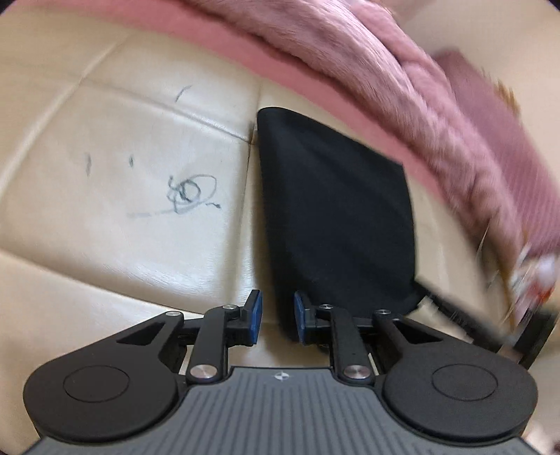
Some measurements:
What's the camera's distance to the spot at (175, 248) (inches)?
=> 6.8 inches
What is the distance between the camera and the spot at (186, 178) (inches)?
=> 7.9 inches
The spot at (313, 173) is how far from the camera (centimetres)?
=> 24.7 centimetres
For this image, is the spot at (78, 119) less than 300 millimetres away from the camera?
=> yep
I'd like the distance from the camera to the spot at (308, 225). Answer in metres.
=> 0.219 metres
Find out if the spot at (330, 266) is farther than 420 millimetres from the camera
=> nope
